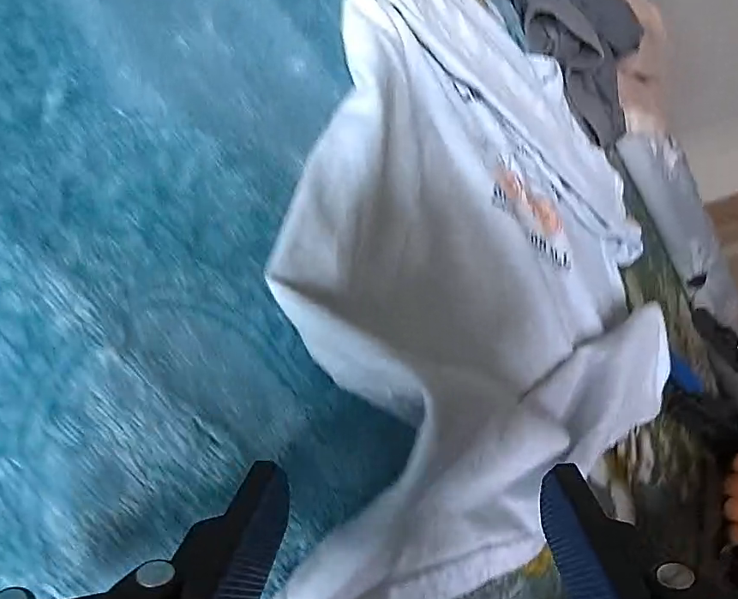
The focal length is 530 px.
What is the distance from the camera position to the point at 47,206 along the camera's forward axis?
104 mm

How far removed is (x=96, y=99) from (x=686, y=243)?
0.814 meters

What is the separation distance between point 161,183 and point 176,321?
3.8cm

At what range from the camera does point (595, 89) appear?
553mm

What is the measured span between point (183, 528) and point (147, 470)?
0.052ft

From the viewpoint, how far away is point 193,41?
0.493ft

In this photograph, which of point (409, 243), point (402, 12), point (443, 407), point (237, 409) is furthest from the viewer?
point (402, 12)

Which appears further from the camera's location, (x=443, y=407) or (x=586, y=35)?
(x=586, y=35)

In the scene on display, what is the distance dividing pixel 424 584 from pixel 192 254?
0.385ft

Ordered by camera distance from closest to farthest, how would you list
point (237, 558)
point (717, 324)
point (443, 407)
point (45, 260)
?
point (237, 558), point (45, 260), point (443, 407), point (717, 324)

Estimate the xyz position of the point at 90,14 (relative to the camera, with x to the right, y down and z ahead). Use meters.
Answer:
(-0.083, -0.084, 0.123)

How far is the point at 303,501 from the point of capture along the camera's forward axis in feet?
0.440

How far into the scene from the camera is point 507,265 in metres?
0.253

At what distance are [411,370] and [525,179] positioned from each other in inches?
7.94

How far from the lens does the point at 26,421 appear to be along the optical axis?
3.51 inches

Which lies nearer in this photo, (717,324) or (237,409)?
(237,409)

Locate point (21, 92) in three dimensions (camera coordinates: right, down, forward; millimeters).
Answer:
(-87, -52, 104)

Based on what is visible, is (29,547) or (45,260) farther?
(45,260)

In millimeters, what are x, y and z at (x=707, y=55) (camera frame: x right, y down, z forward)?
(1126, -858, 1382)

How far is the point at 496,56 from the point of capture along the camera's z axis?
1.121ft

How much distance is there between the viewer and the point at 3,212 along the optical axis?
0.096 meters

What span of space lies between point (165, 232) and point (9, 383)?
55 mm

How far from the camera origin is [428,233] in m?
0.209
